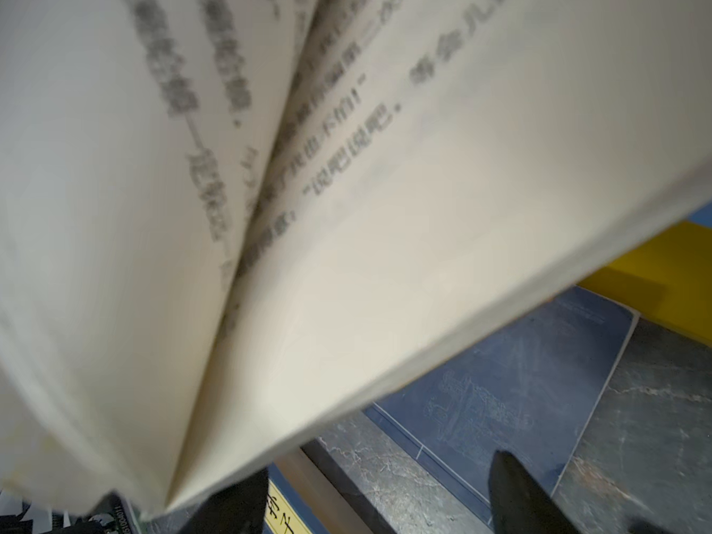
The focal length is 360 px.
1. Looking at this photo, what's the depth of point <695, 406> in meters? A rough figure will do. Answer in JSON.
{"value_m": 0.16}
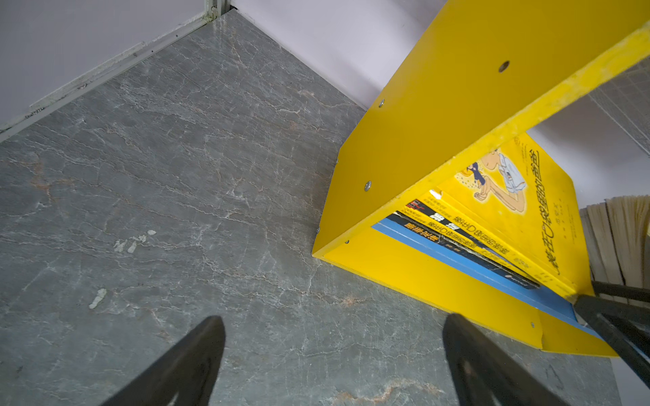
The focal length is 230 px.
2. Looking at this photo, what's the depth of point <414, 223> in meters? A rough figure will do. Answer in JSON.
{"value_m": 0.21}
